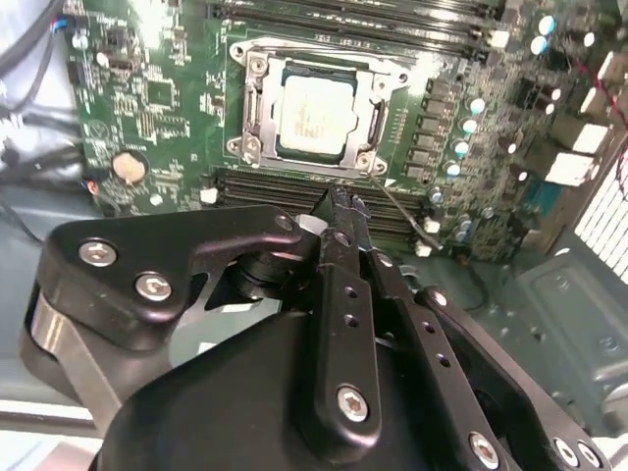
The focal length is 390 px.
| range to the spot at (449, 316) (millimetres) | 110 |
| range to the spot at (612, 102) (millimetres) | 210 |
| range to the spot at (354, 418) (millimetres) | 60 |
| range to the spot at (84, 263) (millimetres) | 66 |
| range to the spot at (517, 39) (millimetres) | 208 |
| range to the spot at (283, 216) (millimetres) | 114 |
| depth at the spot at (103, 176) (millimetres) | 254 |
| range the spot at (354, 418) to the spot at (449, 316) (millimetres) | 59 |
